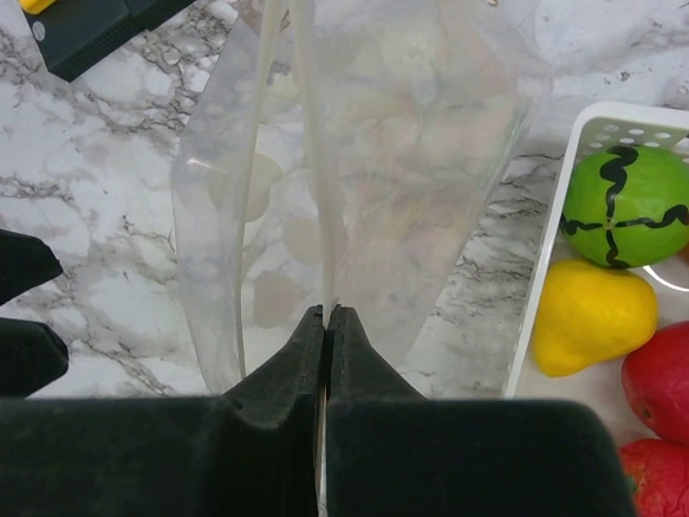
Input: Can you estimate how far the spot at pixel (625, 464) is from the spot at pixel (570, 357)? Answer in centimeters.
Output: 7.0 cm or so.
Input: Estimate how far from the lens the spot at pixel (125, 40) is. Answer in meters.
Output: The spot at pixel (125, 40) sits about 0.447 m away.
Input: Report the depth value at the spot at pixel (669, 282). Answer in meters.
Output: Estimated at 0.328 m.
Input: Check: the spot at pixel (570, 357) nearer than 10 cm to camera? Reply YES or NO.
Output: NO
